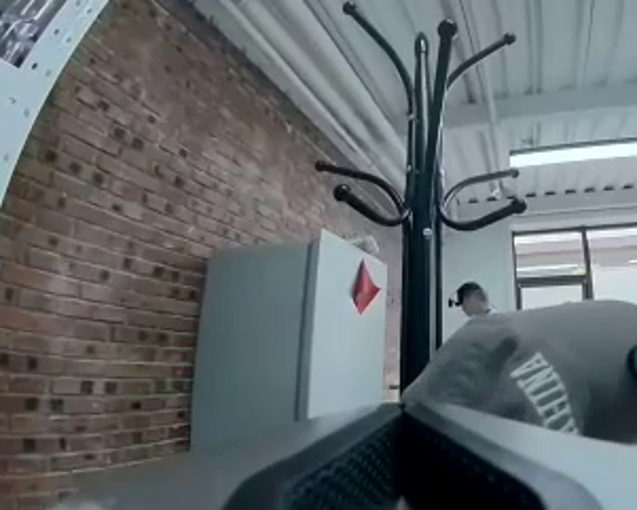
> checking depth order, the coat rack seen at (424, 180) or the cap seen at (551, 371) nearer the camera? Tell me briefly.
Going with the cap.
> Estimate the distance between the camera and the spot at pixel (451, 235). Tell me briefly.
Depth: 3667 mm.
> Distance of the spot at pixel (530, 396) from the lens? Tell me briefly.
About 141 mm from the camera.
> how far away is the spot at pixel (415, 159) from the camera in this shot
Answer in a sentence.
That's 424 mm.
